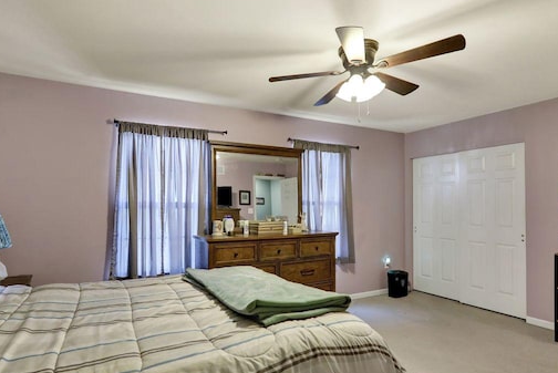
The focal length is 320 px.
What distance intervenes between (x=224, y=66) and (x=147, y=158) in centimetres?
131

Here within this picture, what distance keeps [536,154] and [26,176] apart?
214 inches

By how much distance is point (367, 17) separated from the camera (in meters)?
2.13

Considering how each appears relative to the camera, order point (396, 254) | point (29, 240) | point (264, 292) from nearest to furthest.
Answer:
1. point (264, 292)
2. point (29, 240)
3. point (396, 254)

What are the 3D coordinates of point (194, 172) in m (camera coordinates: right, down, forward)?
(-0.99, -0.16, 3.62)

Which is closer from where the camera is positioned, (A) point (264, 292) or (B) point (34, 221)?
(A) point (264, 292)

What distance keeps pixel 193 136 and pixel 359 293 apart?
329cm

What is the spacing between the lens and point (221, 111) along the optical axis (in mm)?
3871

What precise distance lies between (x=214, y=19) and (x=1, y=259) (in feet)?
9.24

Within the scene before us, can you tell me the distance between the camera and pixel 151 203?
11.0 ft

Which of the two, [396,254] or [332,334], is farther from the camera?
[396,254]

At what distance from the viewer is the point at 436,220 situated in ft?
16.3

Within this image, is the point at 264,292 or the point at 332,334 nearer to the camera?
the point at 332,334

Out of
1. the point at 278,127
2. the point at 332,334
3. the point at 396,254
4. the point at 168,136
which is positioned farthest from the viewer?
the point at 396,254

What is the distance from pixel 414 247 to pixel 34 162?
205 inches

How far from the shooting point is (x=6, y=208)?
273cm

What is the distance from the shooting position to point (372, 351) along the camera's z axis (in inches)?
54.9

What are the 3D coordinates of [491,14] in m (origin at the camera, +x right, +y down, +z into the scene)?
(1.32, -1.07, 2.17)

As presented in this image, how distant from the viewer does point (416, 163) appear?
5.30 metres

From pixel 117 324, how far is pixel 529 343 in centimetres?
382

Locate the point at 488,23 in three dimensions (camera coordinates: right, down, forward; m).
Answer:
(1.37, -1.07, 2.28)

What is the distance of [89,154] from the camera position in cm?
310

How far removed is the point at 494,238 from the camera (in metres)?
4.28
